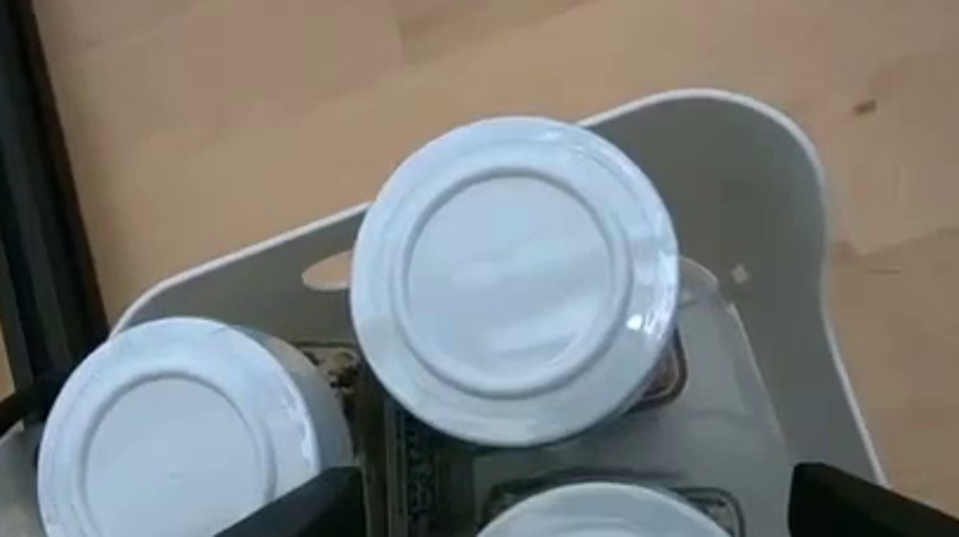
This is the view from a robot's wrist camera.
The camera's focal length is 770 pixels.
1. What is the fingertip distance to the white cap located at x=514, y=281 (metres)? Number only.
0.033
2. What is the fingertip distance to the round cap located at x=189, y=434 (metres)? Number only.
0.054
